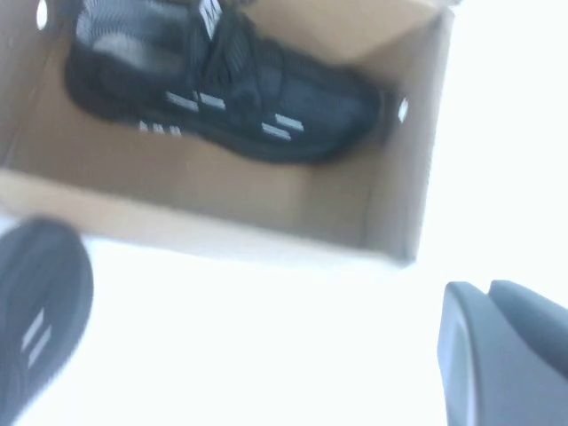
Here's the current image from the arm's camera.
Find the real distance, not the image one, between the spot at pixel (447, 182) and the spot at pixel (67, 411). Use m. Number only.
0.374
Find the real distance, not the image one, between the spot at pixel (544, 130) and the spot at pixel (87, 374). Use m. Number only.
0.476
Find the real distance, not the image one, between the spot at pixel (555, 294) and the spot at pixel (149, 411). Use m. Number only.
0.361
